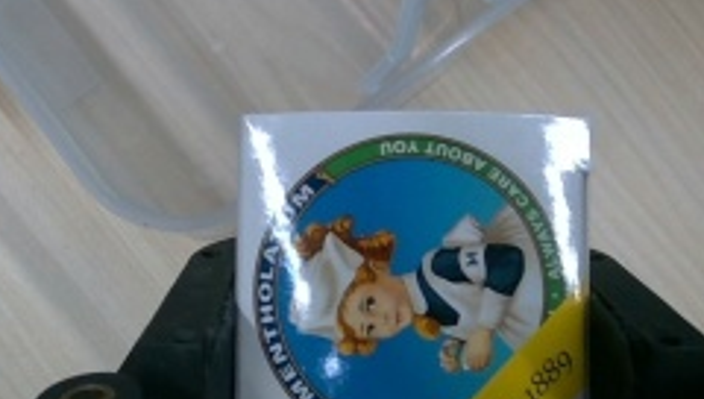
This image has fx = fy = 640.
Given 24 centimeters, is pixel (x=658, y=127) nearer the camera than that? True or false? false
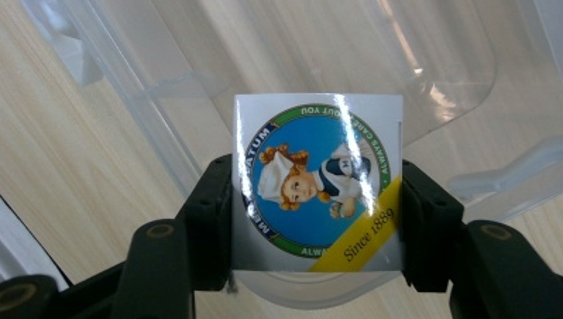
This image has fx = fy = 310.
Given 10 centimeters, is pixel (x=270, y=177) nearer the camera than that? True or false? true
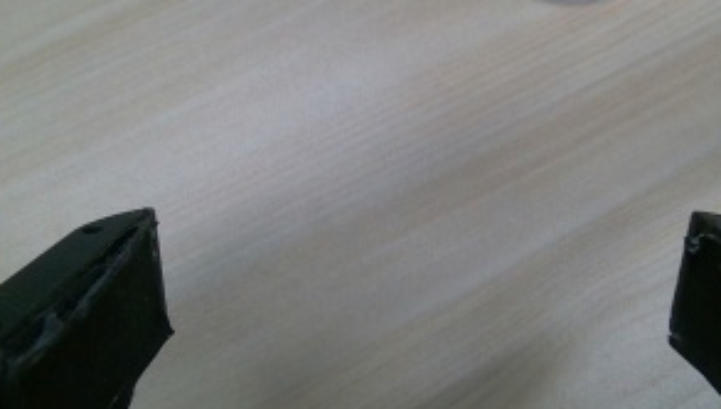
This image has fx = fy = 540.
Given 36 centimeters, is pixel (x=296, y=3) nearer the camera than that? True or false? true
